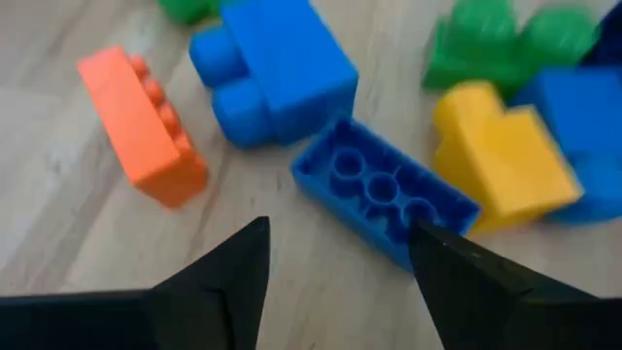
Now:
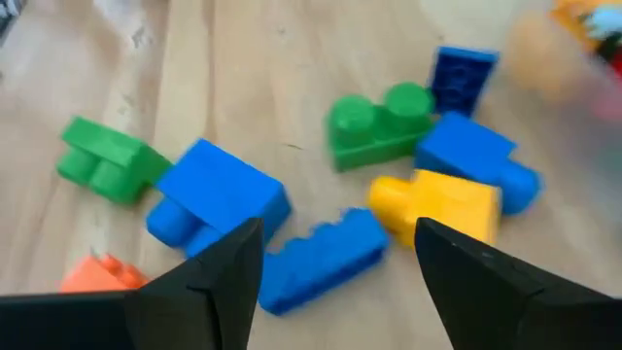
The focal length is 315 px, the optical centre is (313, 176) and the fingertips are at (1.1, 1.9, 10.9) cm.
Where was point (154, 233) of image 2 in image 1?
[194, 61]
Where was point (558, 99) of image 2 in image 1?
out of view
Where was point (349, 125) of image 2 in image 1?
[471, 23]
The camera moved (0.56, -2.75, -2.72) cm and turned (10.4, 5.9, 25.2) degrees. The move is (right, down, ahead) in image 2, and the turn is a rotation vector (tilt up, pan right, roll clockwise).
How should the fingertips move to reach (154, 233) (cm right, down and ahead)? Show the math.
Same point in image 1: (194, 61)
Lens distortion: small
Without the rotation = (194, 61) rotated by (-10.4, -5.9, -25.2) degrees = (134, 185)
Disparity in y = 185 − 233 = -48 px
Pixels from centre = 185 − 176 = 9 px
Depth = (focal length × move down − pixels from centre × move ahead) ÷ disparity = (315 × (-2.75) − 9 × (-2.72)) ÷ (-48) = (-866.25 − (-24.48)) ÷ (-48) = -841.77 ÷ (-48) = 17.5 cm
Right of the camera ≈ -9.0 cm
Down from the camera ≈ 3.2 cm
Offset = (right, down, depth) − fingertips = (-9.0, 3.2, 17.5) − (1.1, 1.9, 10.9) = (-10.1, 1.3, 6.6) cm
Between the fingers? no
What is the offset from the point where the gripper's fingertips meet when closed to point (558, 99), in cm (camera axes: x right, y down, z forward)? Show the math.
Same point in image 1: out of view, so can't triangulate
Depth ≈ 18.6 cm
Right of the camera = (x − centre x) × depth ÷ focal length = (558 − 313) × 18.6 ÷ 315 = 14.5 cm
Down from the camera = (y − centre y) × depth ÷ focal length = (99 − 176) × 18.6 ÷ 315 = -4.5 cm
Offset = (right, down, depth) − fingertips = (14.5, -4.5, 18.6) − (1.1, 1.9, 10.9) = (13.4, -6.4, 7.7) cm
Between the fingers? no
